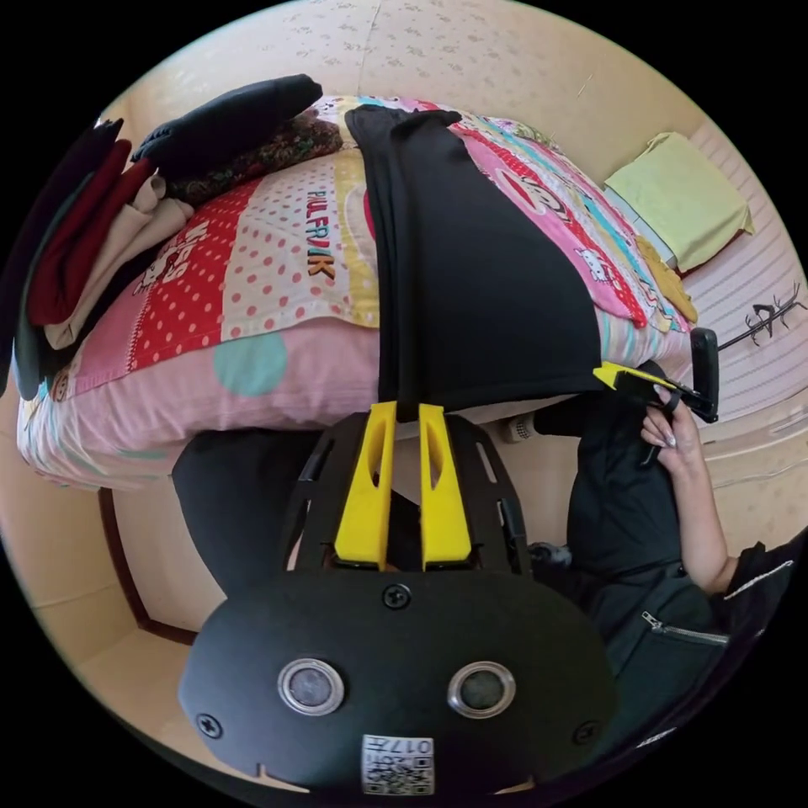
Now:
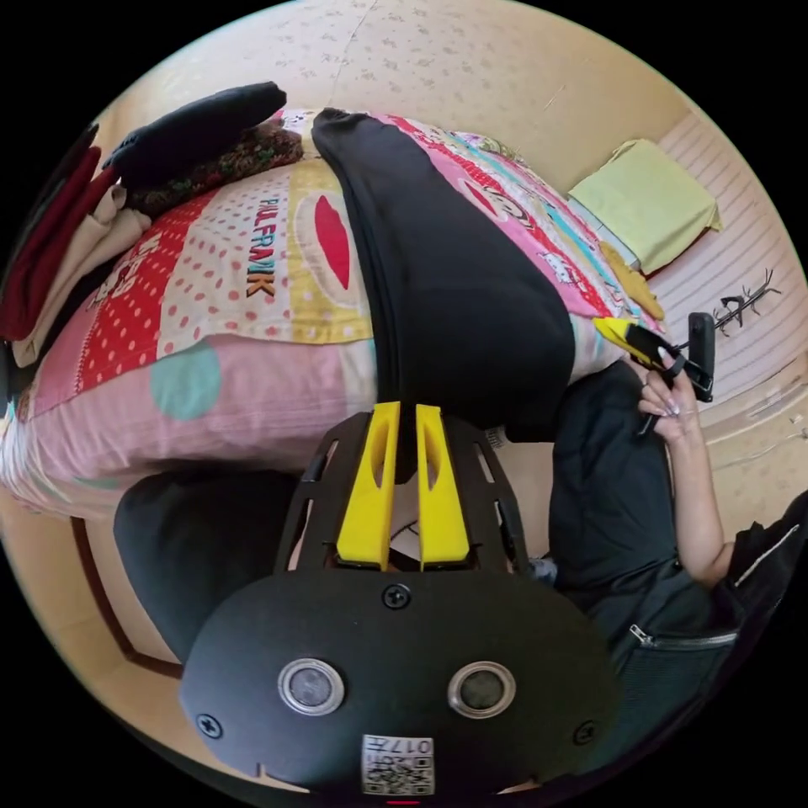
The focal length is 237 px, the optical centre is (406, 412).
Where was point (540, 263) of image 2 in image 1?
[576, 260]
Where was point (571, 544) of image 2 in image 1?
[587, 534]
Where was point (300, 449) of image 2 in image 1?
hidden
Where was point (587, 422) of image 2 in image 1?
[614, 418]
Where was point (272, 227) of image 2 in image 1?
[324, 219]
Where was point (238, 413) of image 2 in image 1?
[300, 392]
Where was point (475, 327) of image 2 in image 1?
[516, 322]
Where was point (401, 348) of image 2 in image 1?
[450, 338]
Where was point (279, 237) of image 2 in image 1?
[333, 229]
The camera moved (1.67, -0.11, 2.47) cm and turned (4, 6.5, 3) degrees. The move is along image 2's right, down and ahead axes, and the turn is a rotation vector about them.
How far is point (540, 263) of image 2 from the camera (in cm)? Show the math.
Match in image 1: (576, 260)
Lens distortion: too large to triangulate
Depth ≈ 34.0 cm
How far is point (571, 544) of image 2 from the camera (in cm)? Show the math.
Match in image 1: (587, 534)
Lens distortion: too large to triangulate
Depth ≈ 30.1 cm
